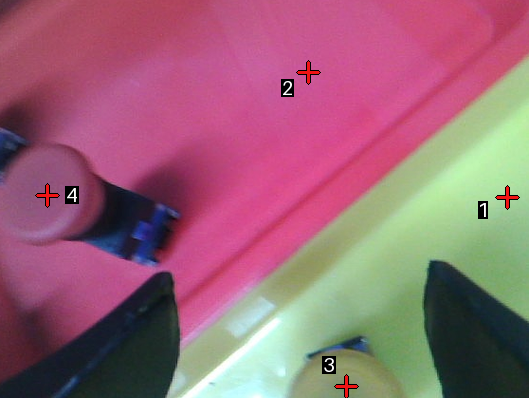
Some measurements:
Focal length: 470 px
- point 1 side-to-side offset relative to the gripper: right 10 cm
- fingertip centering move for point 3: right 1 cm / down 4 cm
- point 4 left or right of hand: left
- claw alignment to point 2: right 0 cm / up 3 cm
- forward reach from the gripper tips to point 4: 6 cm
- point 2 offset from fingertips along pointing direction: 16 cm
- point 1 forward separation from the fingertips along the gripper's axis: 11 cm
